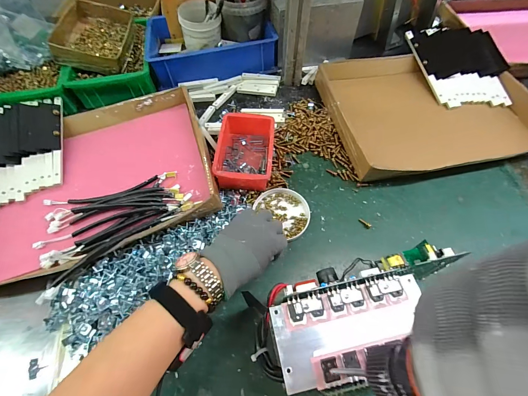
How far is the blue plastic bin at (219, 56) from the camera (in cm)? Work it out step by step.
Opposite edges: (144, 52), (277, 52)
Physical size: about 32.9 cm
Apparent size = 277 - 144 = 133 px
Focal length: about 270 px
Distance from the camera = focal length * physical size / apparent size = 270 * 32.9 / 133 = 66.8 cm
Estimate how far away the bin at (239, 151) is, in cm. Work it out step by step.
Opposite edges: (244, 113), (244, 190)
Physical size: about 14.3 cm
Apparent size = 190 - 113 = 77 px
Distance from the camera = focal length * physical size / apparent size = 270 * 14.3 / 77 = 50.1 cm
